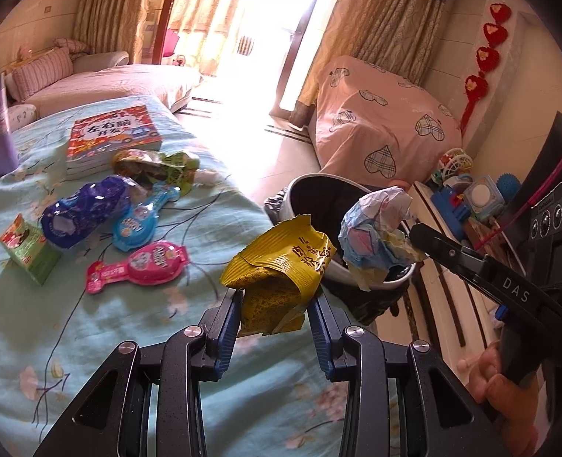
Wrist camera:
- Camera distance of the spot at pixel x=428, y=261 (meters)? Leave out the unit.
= 0.947
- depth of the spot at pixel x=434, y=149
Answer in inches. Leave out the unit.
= 41.3
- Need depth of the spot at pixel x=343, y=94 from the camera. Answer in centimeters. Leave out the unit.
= 132.3
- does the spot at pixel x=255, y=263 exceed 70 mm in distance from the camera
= Yes
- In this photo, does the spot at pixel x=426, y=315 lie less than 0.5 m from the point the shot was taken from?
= No
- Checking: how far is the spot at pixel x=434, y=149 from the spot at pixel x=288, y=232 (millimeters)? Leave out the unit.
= 1364
